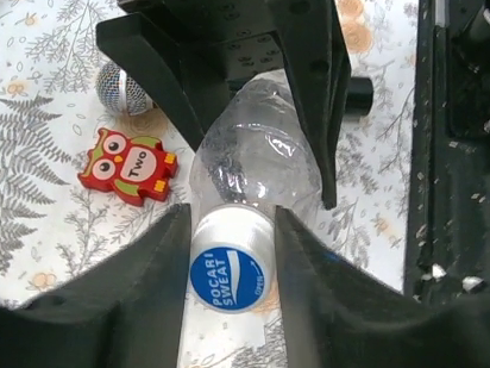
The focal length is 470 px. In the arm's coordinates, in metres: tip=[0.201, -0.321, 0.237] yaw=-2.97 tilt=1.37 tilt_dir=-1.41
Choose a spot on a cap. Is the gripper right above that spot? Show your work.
Cap: at (234, 238)
Spot straight below the gripper: (223, 324)
Error right in the picture ≈ 0.001 m
Error up in the picture ≈ -0.007 m, after correcting for the viewing angle (in raw pixels, the point is above the landing spot)
Picture right, in the arm's axes = (cos(yaw), sin(yaw)) = (cos(-2.97), sin(-2.97)) = (-0.985, -0.171)
Picture up, in the arm's axes = (-sin(yaw), cos(yaw)) = (0.171, -0.985)
Move = error right × picture right + error up × picture up = 0.001 × (-0.985, -0.171) + (-0.007) × (0.171, -0.985) = (-0.002, 0.007) m
New position = tip + move = (0.201, -0.321) + (-0.002, 0.007) = (0.199, -0.314) m
Length of the move = √((-0.002)² + 0.007²) = 0.007 m
Lined up (within 0.02 m)? 0.007 < 0.02, so yes
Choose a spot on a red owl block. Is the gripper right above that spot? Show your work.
Red owl block: at (133, 168)
Spot straight below the gripper: (223, 324)
Error right in the picture ≈ -0.073 m
Error up in the picture ≈ 0.114 m
Picture right, in the arm's axes = (cos(yaw), sin(yaw)) = (cos(-2.97), sin(-2.97)) = (-0.985, -0.171)
Picture up, in the arm's axes = (-sin(yaw), cos(yaw)) = (0.171, -0.985)
Move = error right × picture right + error up × picture up = -0.073 × (-0.985, -0.171) + 0.114 × (0.171, -0.985) = (0.091, -0.100) m
New position = tip + move = (0.201, -0.321) + (0.091, -0.100) = (0.292, -0.421) m
Length of the move = √(0.091² + (-0.100)²) = 0.135 m
Lined up (within 0.02 m)? 0.135 ≥ 0.02, so no
